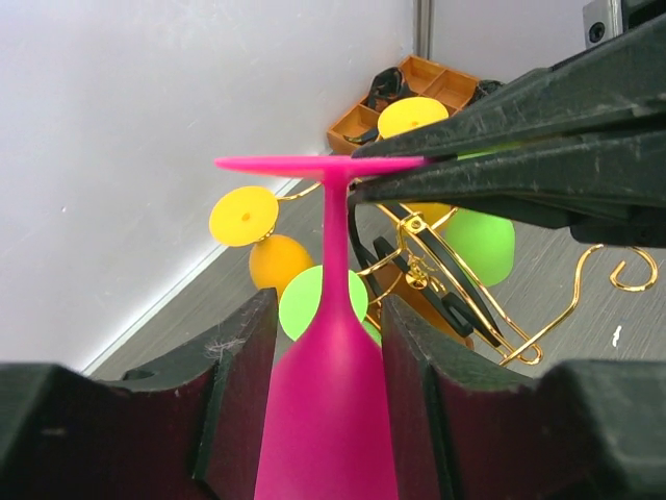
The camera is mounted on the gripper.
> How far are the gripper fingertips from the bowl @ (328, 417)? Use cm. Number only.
4.1
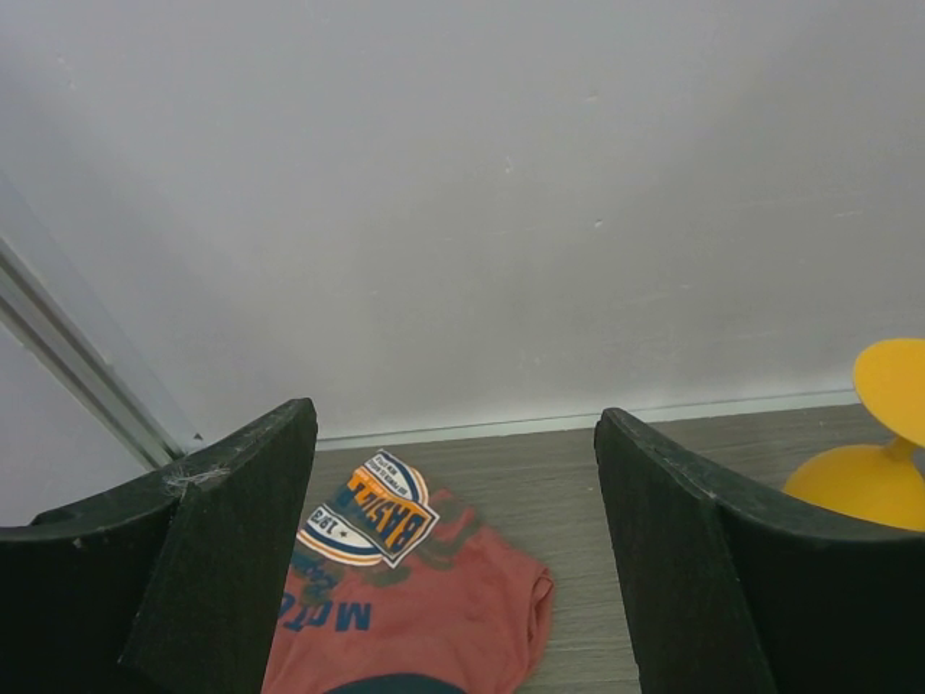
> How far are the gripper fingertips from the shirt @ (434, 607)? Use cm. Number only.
37.6
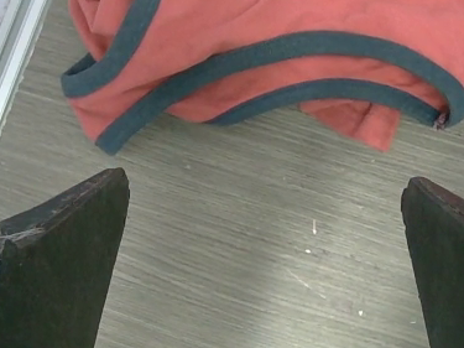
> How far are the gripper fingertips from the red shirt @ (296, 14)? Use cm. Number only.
19.1
